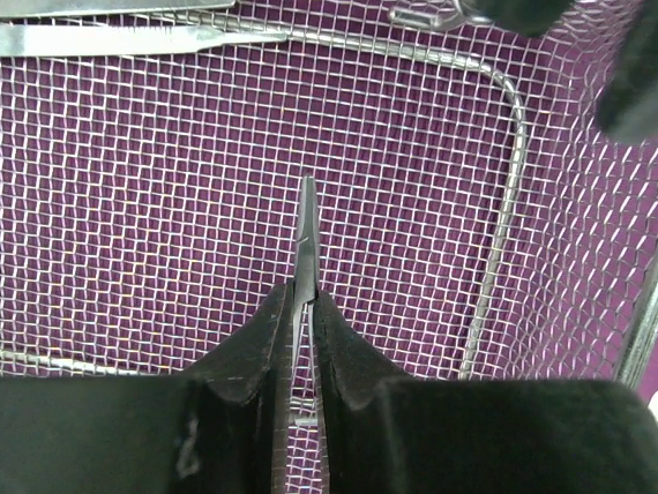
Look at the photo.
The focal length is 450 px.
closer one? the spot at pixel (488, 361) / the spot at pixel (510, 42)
The spot at pixel (510, 42)
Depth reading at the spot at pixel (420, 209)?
186mm
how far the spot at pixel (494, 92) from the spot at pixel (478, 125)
13mm
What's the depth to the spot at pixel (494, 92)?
175mm
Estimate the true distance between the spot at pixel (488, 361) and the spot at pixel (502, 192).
74mm
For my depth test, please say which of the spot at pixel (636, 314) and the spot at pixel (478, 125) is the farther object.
The spot at pixel (478, 125)
